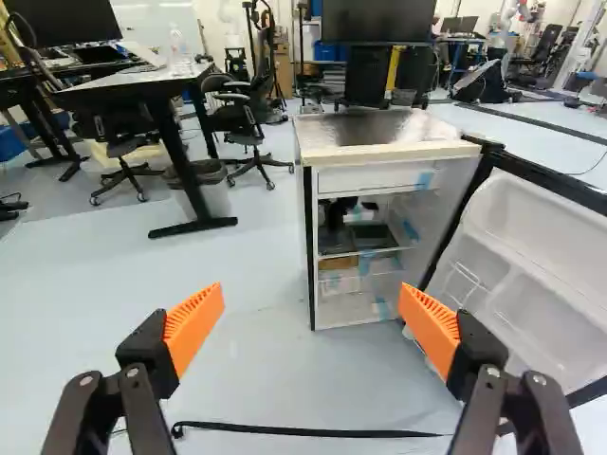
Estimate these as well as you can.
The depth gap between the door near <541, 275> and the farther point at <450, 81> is 5074 mm.
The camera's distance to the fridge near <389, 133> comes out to 598 mm.
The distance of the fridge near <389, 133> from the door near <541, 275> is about 463 mm.
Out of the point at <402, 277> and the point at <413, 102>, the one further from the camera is the point at <413, 102>.
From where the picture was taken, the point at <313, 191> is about 528 mm away.
